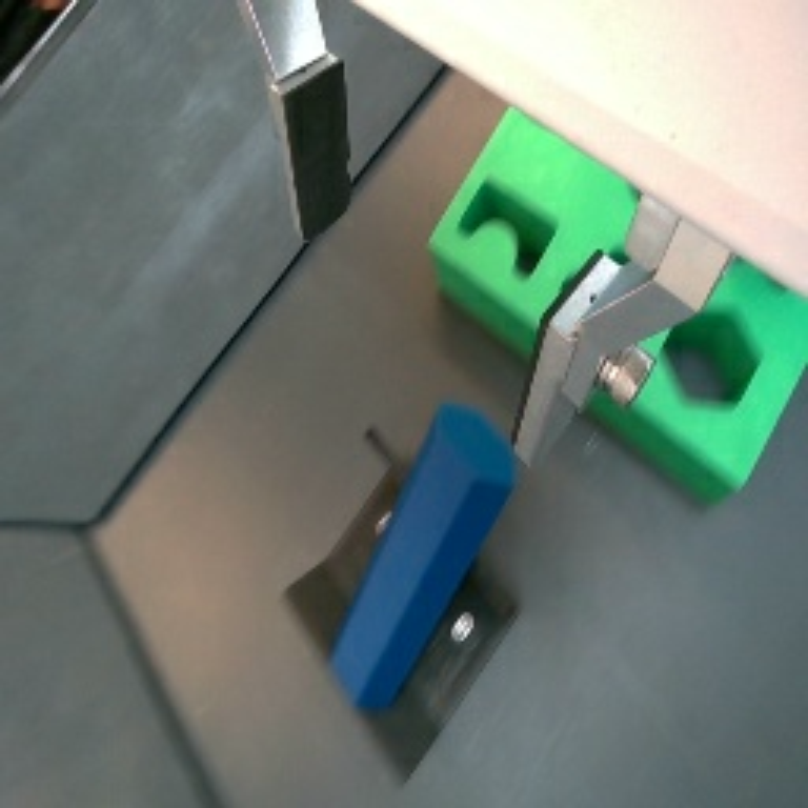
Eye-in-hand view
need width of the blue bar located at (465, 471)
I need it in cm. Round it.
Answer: approximately 5 cm
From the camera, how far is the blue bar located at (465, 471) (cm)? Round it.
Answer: approximately 23 cm
